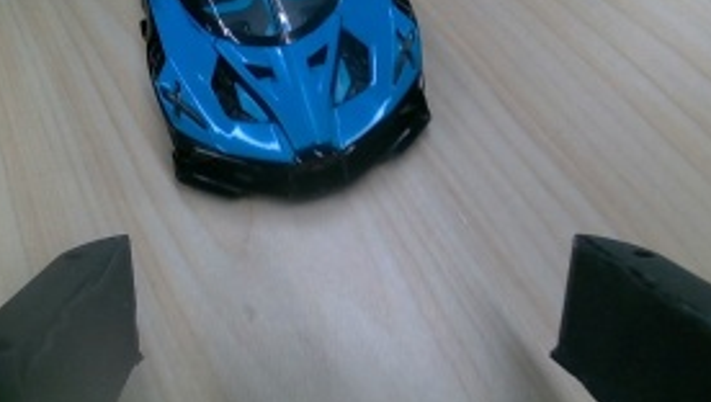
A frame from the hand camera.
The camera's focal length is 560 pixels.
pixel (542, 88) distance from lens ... 160mm
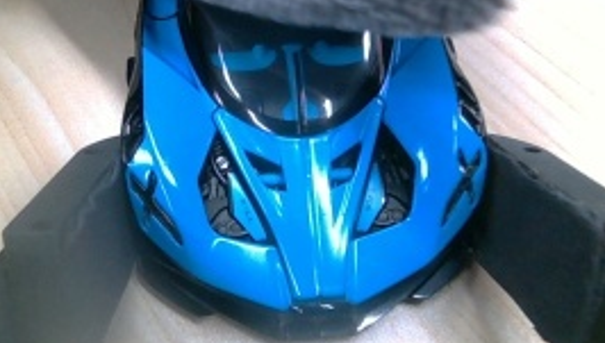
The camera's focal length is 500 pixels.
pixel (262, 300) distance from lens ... 74mm
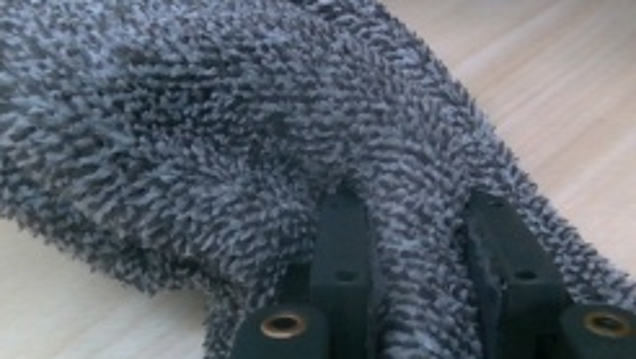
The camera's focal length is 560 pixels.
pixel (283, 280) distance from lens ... 86mm
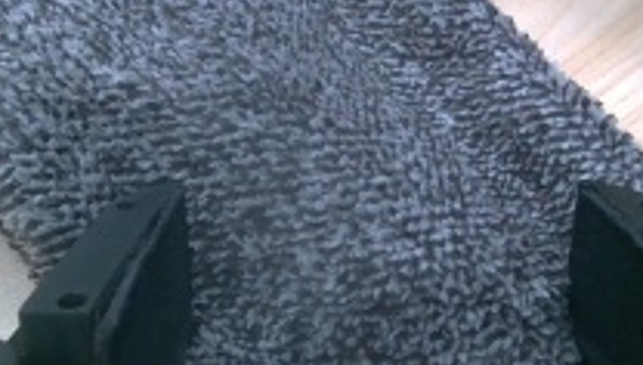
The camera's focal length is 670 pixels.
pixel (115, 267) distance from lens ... 72mm
